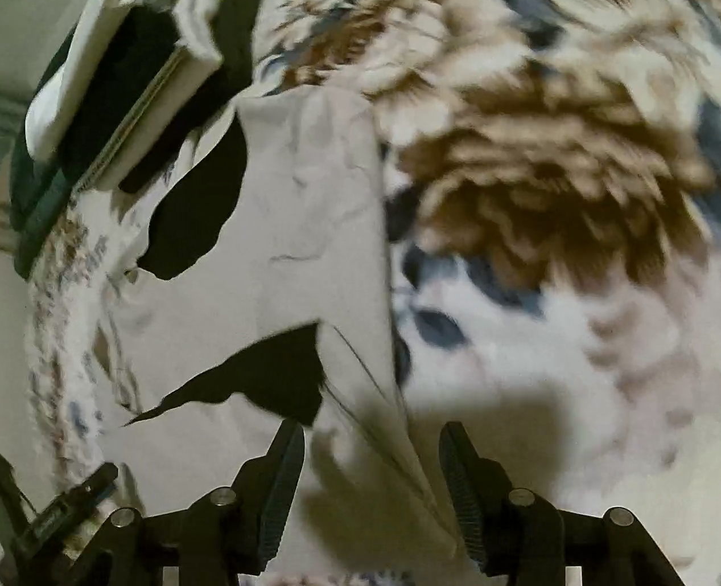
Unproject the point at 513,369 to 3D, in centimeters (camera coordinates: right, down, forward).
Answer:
(6.5, 3.1, 13.6)

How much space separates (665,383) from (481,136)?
0.147m

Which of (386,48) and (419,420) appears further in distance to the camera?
(386,48)

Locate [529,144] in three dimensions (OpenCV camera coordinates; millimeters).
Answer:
(81, -76, 148)

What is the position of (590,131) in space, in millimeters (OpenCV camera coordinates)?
(110, -84, 132)

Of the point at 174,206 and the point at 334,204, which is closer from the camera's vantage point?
the point at 334,204

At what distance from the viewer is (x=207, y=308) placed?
0.773 ft

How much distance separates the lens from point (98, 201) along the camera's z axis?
1.504 ft

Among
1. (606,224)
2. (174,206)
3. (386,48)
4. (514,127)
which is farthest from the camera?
(174,206)

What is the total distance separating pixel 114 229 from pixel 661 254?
550 millimetres

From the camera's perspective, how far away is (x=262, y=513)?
0.068 m

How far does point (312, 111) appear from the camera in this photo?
0.205 m

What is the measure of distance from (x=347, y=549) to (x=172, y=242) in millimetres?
276

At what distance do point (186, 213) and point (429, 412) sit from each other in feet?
0.824

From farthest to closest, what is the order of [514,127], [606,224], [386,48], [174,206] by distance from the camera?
[174,206] → [386,48] → [514,127] → [606,224]

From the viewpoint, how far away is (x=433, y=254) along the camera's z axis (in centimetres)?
16.1

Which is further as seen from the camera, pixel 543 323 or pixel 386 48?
pixel 386 48

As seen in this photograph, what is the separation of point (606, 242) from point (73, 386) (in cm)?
65.1

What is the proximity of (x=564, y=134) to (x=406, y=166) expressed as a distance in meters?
0.086

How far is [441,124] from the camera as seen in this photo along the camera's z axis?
176 millimetres

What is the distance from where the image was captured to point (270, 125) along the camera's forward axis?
0.745ft

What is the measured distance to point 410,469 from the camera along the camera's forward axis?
0.148 metres

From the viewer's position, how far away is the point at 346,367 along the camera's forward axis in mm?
157
